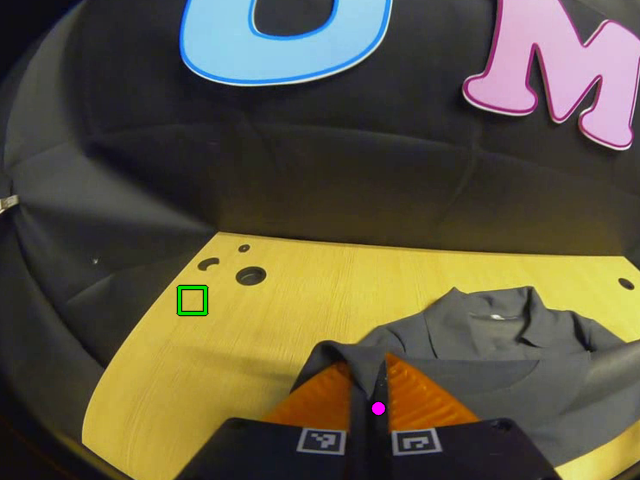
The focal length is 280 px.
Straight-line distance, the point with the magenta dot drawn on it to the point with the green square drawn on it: 0.386 metres.
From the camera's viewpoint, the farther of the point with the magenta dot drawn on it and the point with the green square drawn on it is the point with the green square drawn on it.
